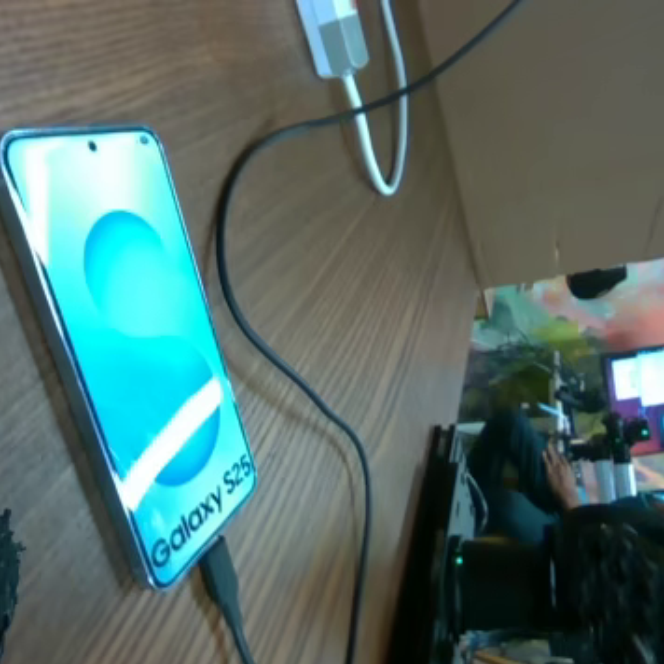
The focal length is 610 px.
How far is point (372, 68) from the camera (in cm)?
49.7
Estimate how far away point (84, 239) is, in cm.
17.9
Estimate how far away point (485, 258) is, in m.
0.86
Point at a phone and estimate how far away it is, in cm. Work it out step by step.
Position in the image: (83, 179)
Opposite edges: (65, 129), (205, 548)
Size in pixels = √((205 - 65)² + (548 - 129)²) = 442 px
Physical size ≈ 14.3 cm
Depth = focal length × physical size / size in pixels = 610 × 14.3 / 442 = 19.7 cm
